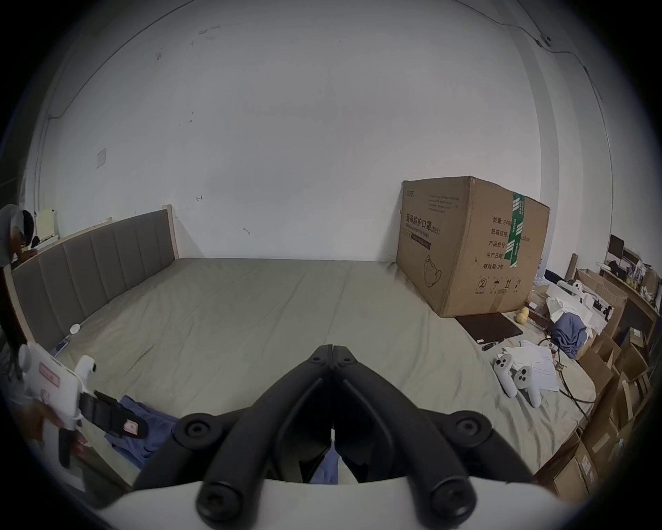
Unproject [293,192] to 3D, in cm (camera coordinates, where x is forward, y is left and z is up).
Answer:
(105.0, 20.8, 41.1)

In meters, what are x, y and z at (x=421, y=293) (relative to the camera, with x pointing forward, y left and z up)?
(0.811, -0.405, -0.123)

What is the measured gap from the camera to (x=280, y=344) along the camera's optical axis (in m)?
0.50

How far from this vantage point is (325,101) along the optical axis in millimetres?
856

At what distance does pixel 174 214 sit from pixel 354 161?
124.4cm

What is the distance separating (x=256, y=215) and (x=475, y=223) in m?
1.09

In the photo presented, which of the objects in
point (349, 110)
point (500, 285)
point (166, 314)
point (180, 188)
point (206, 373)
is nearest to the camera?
point (206, 373)

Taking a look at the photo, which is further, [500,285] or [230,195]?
[230,195]

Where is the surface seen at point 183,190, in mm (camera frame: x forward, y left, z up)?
(1005, 975, 497)

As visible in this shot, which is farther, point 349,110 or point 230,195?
point 230,195

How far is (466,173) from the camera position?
979 millimetres

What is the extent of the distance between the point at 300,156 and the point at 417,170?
0.69 metres

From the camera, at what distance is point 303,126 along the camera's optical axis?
910 millimetres

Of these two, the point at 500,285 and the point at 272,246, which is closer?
the point at 500,285

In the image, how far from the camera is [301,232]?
44.54 inches

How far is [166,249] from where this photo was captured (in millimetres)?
1012

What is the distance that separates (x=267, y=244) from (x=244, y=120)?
2.568 ft

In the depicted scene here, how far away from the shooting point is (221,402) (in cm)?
30.3

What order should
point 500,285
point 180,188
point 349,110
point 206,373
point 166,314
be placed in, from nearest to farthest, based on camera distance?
point 206,373, point 166,314, point 500,285, point 349,110, point 180,188

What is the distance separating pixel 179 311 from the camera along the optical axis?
0.57 m

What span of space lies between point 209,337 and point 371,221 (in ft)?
3.24

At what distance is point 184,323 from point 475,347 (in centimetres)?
93.5

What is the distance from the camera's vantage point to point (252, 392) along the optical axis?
34.4 cm
